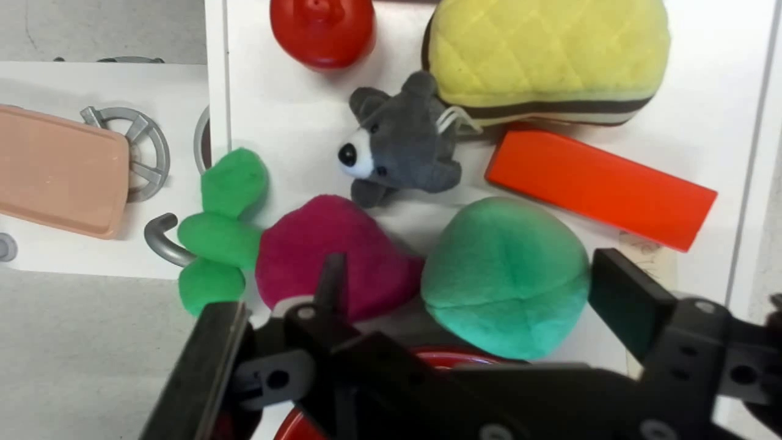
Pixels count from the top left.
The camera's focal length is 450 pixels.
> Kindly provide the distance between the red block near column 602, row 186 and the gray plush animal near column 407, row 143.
9.3 centimeters
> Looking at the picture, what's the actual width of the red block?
2.9 centimeters
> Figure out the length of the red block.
9.2 centimeters
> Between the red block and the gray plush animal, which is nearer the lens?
the gray plush animal
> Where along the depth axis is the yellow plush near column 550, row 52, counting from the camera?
15.4 centimeters
